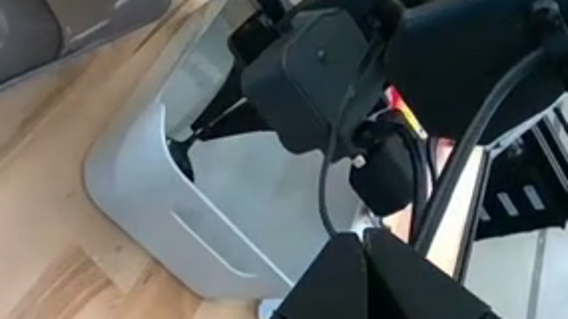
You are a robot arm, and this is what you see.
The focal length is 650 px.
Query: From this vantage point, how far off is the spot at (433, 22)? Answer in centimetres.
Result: Close to 23.3 centimetres.
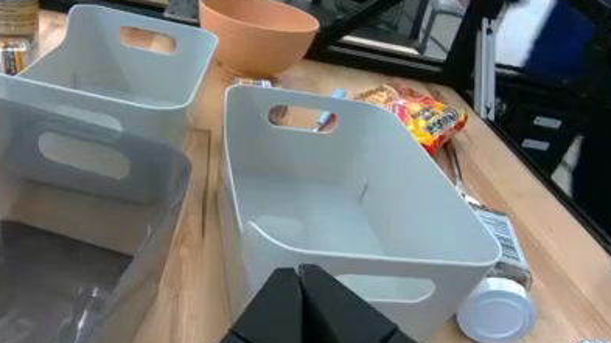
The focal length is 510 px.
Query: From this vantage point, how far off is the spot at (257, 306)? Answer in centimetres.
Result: Close to 8.2 centimetres.
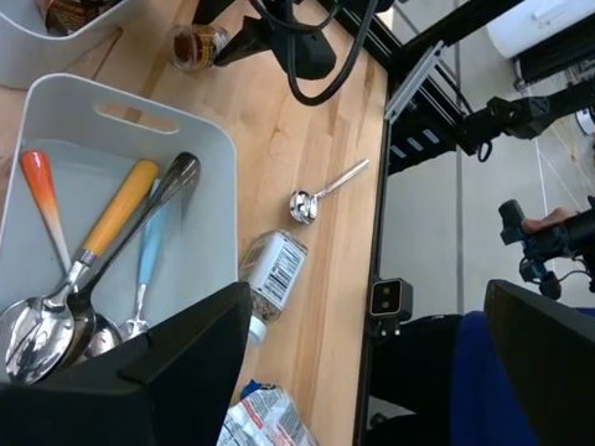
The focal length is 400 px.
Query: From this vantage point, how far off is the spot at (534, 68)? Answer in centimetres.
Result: Close to 380.2 centimetres.
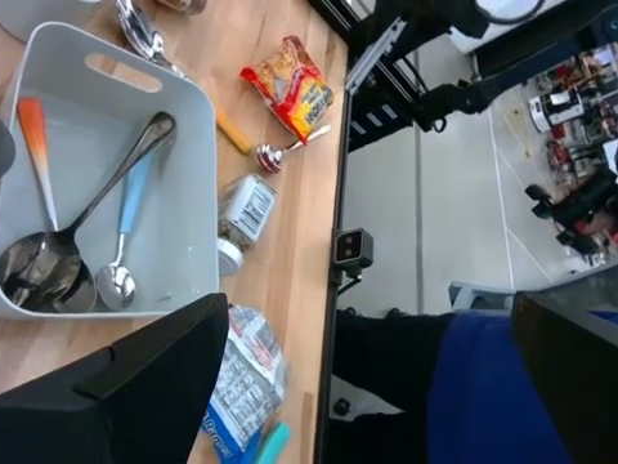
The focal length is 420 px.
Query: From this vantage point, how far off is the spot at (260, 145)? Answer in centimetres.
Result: Close to 50.0 centimetres.
